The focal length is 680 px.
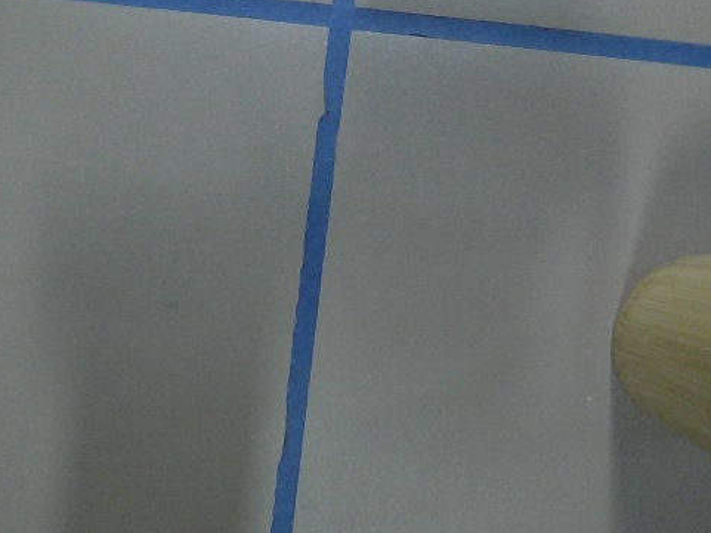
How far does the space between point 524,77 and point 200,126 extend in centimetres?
14.9

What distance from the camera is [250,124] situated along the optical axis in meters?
0.31

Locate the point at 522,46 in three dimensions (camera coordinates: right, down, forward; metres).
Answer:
(0.075, -0.099, 0.310)

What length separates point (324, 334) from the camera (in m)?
0.32

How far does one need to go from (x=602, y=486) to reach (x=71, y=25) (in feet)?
1.06

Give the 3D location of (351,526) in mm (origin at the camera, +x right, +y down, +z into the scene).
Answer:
(-2, 123, 321)

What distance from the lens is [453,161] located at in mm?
313

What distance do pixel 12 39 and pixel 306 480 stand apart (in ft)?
0.81

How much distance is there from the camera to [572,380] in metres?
0.32

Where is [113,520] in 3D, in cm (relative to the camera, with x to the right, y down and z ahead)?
(-11.5, 12.1, 32.2)

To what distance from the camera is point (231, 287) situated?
0.32m

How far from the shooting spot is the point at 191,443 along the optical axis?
32.0cm

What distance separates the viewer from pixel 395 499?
320 millimetres

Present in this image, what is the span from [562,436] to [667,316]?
8.4cm

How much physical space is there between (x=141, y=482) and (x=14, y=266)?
117 millimetres

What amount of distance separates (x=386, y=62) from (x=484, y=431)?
17.6cm

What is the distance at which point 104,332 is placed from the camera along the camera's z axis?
0.32m

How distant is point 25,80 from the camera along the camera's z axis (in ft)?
1.03
